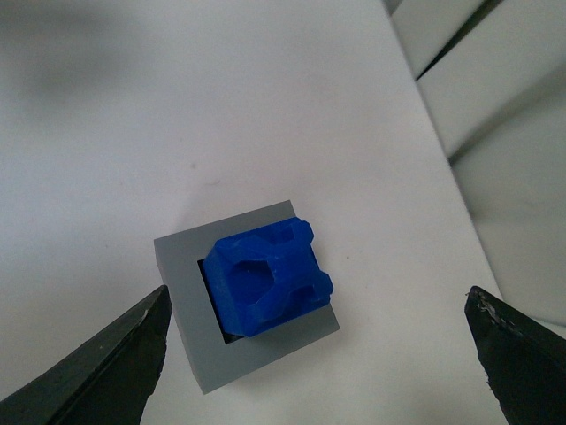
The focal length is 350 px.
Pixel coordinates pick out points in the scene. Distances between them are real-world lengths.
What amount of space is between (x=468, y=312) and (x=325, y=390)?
225 mm

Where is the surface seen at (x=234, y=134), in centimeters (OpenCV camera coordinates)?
(-4.7, -8.0, 34.0)

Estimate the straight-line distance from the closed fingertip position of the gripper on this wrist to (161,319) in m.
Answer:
0.041

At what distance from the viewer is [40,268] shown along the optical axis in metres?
0.251

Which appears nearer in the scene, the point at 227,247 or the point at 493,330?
the point at 493,330

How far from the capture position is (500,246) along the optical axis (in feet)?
1.259

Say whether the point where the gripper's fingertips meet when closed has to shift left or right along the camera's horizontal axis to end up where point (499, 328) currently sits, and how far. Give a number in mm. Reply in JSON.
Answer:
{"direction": "right", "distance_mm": 45}

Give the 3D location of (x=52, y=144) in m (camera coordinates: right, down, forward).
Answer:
(-0.186, -0.058, 0.281)

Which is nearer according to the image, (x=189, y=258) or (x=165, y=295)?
(x=165, y=295)

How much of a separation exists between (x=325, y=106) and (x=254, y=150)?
106mm

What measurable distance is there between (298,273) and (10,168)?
0.830 feet

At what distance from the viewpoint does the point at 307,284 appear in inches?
5.84

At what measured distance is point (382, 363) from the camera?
31.6cm

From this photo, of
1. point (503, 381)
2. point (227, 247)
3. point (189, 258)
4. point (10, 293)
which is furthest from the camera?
point (10, 293)

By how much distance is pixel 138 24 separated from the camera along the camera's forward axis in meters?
0.346

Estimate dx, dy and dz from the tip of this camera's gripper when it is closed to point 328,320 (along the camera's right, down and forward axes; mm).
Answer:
(21, 44, 126)

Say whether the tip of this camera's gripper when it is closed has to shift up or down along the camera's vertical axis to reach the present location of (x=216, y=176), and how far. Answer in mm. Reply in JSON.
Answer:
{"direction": "up", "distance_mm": 59}

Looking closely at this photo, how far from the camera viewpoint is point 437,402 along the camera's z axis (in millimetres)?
322

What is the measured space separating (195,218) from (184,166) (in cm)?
4.9

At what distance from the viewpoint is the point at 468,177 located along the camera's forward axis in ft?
1.355

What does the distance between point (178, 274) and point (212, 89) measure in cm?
21.5

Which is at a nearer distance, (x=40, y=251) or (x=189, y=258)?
(x=189, y=258)

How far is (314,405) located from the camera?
286 millimetres

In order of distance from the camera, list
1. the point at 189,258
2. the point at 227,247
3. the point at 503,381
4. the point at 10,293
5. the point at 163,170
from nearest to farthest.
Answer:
the point at 503,381
the point at 227,247
the point at 189,258
the point at 10,293
the point at 163,170

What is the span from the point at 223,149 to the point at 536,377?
29.5 centimetres

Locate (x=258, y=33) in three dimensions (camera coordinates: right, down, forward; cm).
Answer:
(-2.8, -20.5, 39.1)

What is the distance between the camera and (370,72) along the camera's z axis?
17.14 inches
